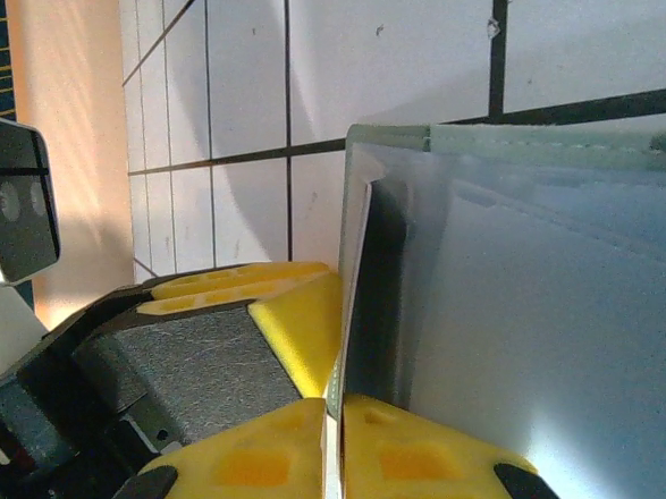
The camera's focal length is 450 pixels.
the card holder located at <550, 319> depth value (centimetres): 9
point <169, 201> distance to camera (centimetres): 36
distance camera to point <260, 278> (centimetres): 15
